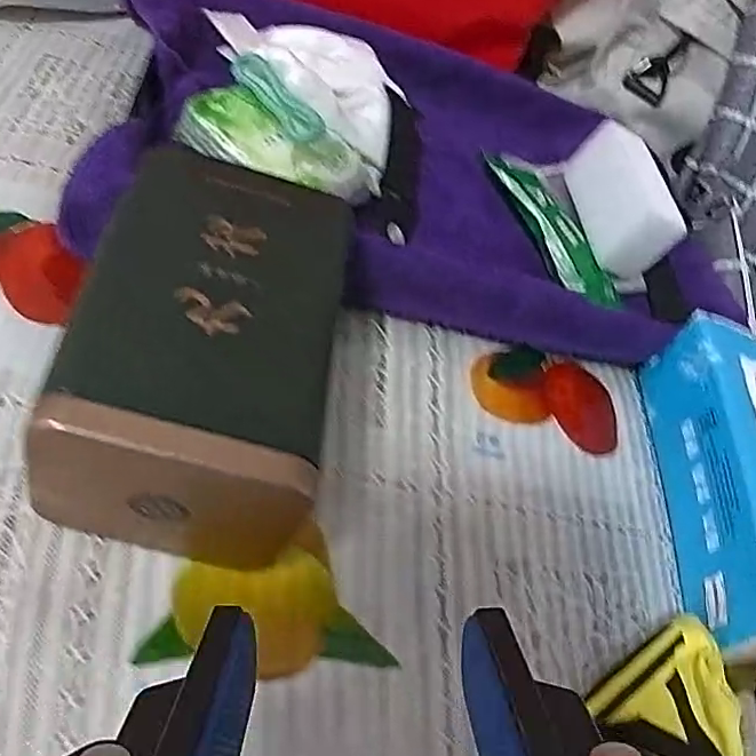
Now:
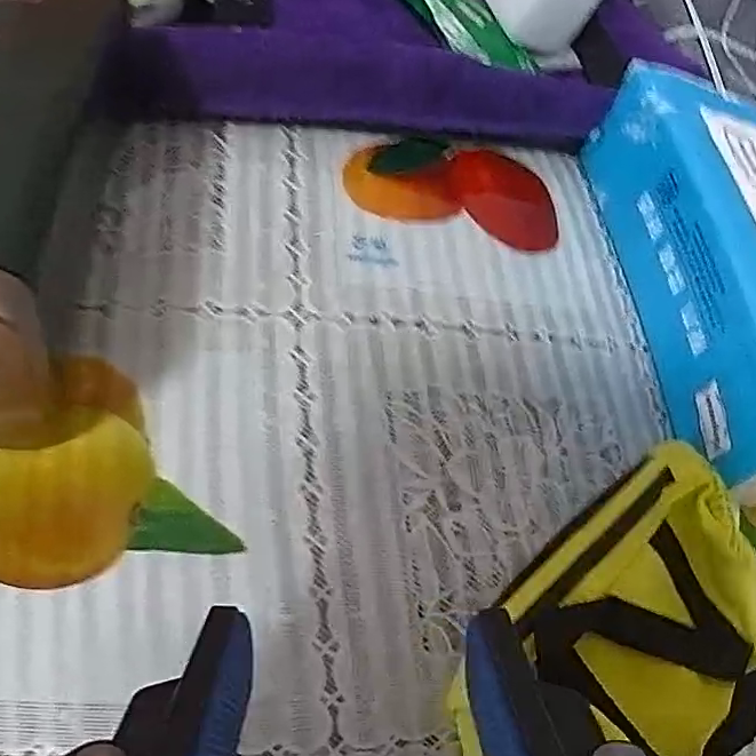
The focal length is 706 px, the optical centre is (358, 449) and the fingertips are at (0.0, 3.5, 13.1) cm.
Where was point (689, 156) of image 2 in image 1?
[727, 398]
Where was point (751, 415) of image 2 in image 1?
[744, 600]
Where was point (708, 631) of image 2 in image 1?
[697, 747]
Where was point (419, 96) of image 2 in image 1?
[536, 322]
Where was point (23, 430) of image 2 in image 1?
[239, 555]
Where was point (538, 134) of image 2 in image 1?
[612, 356]
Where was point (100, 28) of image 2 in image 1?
[341, 245]
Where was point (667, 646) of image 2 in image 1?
[670, 753]
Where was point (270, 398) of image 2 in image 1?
[418, 555]
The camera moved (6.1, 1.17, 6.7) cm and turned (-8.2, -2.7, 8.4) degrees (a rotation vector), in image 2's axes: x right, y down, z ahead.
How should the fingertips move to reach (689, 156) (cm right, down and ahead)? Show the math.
Match in image 1: (727, 398)
Lens distortion: too large to triangulate
Estimated depth: about 20.4 cm
Right of the camera: about 11.2 cm
Down from the camera: about -9.9 cm
Offset = (right, down, depth) - fingertips = (11.2, -9.9, 20.4) - (0.0, 3.5, 13.1) = (11.2, -13.4, 7.3) cm
Between the fingers? no
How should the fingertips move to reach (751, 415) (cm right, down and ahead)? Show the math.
Match in image 1: (744, 600)
Lens distortion: too large to triangulate
Estimated depth: about 18.4 cm
Right of the camera: about 11.6 cm
Down from the camera: about -1.0 cm
Offset = (right, down, depth) - fingertips = (11.6, -1.0, 18.4) - (0.0, 3.5, 13.1) = (11.6, -4.5, 5.3) cm
Between the fingers? no
